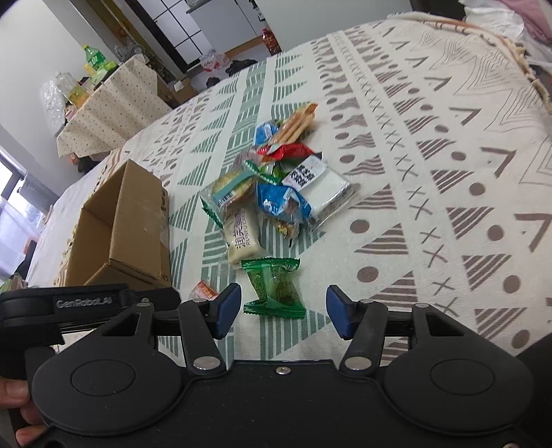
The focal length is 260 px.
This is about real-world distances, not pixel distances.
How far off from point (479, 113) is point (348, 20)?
4.700 ft

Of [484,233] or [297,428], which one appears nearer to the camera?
[297,428]

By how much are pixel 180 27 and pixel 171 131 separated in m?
2.896

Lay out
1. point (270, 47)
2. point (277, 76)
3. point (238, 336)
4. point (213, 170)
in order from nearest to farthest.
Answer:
point (238, 336)
point (213, 170)
point (277, 76)
point (270, 47)

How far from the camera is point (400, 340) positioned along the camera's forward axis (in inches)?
6.04

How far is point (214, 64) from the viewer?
2.158 m

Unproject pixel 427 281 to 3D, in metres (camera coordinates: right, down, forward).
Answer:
(0.114, 0.043, 0.177)

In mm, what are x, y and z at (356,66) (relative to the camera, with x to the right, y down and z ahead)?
(131, -284, 380)

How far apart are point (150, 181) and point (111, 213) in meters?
0.124

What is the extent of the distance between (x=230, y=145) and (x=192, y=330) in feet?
1.259

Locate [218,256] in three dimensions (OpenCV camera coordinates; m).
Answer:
(-0.074, 0.035, 0.290)

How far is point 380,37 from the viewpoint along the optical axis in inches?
15.80

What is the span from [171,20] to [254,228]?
11.239 feet

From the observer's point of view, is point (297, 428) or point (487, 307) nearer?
point (297, 428)

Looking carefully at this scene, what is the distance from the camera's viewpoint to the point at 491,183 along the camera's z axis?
0.178 m

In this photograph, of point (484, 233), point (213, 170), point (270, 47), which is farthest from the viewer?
point (270, 47)

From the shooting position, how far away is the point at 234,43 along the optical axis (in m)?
2.191

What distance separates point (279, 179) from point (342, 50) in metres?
0.383

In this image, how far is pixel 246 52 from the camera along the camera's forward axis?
7.072 feet

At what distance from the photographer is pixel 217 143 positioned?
0.433m

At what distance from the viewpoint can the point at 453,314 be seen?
0.154m

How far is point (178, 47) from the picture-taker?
2.520m
